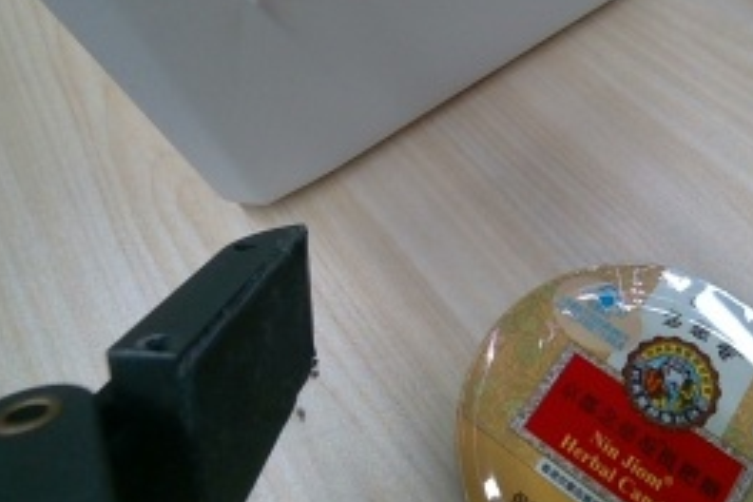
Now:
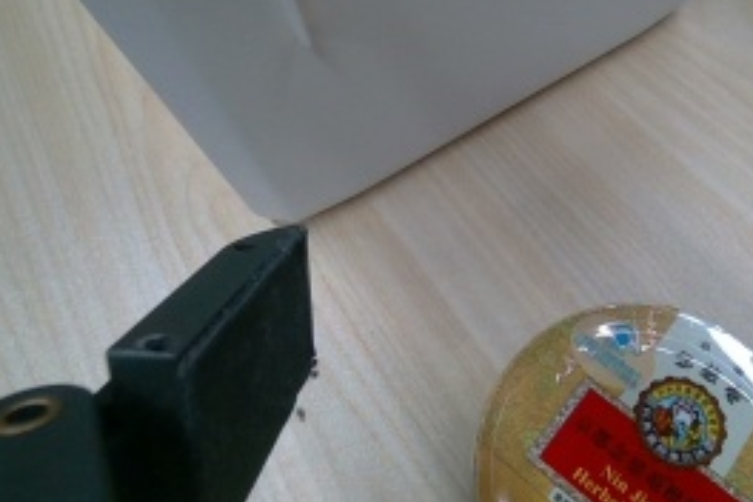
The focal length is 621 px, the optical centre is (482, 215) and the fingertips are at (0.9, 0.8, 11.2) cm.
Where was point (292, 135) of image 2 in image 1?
[251, 108]
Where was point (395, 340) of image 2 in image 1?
[372, 321]
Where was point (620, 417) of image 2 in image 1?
[608, 381]
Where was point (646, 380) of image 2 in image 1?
[633, 342]
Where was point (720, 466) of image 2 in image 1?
[715, 425]
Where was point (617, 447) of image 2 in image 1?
[606, 412]
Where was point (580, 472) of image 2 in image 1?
[568, 440]
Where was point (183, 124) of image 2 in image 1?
[146, 112]
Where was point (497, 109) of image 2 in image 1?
[469, 82]
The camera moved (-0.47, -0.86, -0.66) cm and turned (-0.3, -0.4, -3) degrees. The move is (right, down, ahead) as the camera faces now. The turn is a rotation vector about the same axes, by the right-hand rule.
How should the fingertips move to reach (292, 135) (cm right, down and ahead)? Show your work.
In image 1: (251, 108)
Lens distortion: small
Corrected for the turn = (251, 108) rotated by (0.3, 0.4, 3) degrees = (262, 93)
Disparity in y = 93 - 135 = -42 px
Pixels from centre = 93 - 215 = -122 px
Depth = (focal length × move down - pixels from centre × move ahead) / disparity = (621 × (-0.86) - (-122) × (-0.66)) / (-42) = (-534.06 - 80.52) / (-42) = -614.58 / (-42) = 14.6 cm
Right of the camera = (x - centre x) × depth / focal length = (292 - 482) × 14.6 / 621 = -4.5 cm
Down from the camera = (y - centre y) × depth / focal length = (135 - 215) × 14.6 / 621 = -1.9 cm
Offset = (right, down, depth) - fingertips = (-4.5, -1.9, 14.6) - (0.9, 0.8, 11.2) = (-5.4, -2.7, 3.4) cm
Between the fingers? no
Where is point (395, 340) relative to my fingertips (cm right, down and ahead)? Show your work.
In image 1: (372, 321)
Lens distortion: small
Corrected for the turn = (372, 321) rotated by (0.3, 0.4, 3) degrees = (371, 312)
Disparity in y = 312 - 340 = -28 px
Pixels from centre = 312 - 215 = 97 px
Depth = (focal length × move down - pixels from centre × move ahead) / disparity = (621 × (-0.86) - 97 × (-0.66)) / (-28) = (-534.06 - (-64.02)) / (-28) = -470.04 / (-28) = 16.8 cm
Right of the camera = (x - centre x) × depth / focal length = (395 - 482) × 16.8 / 621 = -2.4 cm
Down from the camera = (y - centre y) × depth / focal length = (340 - 215) × 16.8 / 621 = 3.4 cm
Offset = (right, down, depth) - fingertips = (-2.4, 3.4, 16.8) - (0.9, 0.8, 11.2) = (-3.3, 2.6, 5.6) cm
Between the fingers? no
